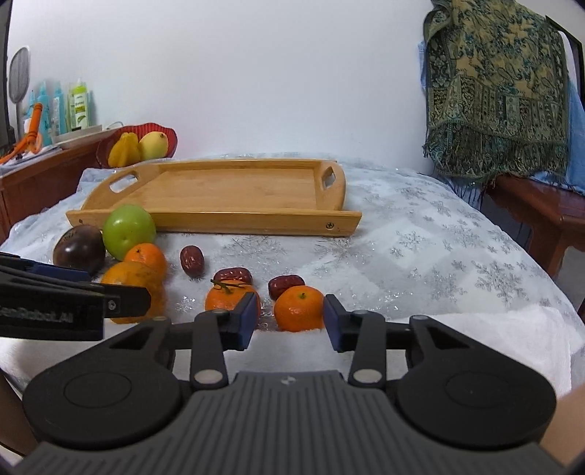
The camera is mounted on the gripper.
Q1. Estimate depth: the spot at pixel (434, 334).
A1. 3.1 inches

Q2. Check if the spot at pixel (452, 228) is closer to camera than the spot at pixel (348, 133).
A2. yep

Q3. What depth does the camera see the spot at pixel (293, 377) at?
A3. 2.3 inches

